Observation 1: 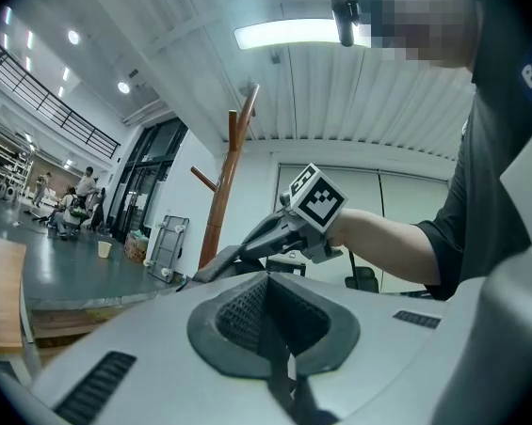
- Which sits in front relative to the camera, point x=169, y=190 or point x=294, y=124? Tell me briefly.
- Point x=294, y=124.
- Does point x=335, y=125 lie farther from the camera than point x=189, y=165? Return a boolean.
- False
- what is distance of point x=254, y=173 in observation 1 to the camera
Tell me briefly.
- 224 cm.
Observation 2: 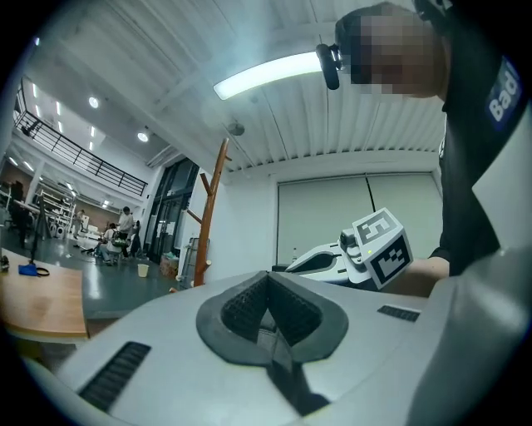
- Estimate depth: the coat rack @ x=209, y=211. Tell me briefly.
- Its depth is about 44 cm.
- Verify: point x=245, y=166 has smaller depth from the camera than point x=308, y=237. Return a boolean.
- False
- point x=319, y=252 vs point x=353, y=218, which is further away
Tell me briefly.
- Point x=353, y=218 is the farther one.
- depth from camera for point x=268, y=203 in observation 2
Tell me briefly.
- It's 228 cm away.
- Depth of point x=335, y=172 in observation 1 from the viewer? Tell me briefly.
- It's 210 cm away.
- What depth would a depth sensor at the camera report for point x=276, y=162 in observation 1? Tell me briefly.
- It's roughly 222 cm from the lens.
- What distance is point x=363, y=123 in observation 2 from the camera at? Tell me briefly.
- Around 130 cm.
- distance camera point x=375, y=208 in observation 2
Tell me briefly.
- I'd say 171 cm.
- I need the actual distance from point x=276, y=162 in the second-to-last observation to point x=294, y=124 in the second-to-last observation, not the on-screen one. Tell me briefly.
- I'd say 66 cm.
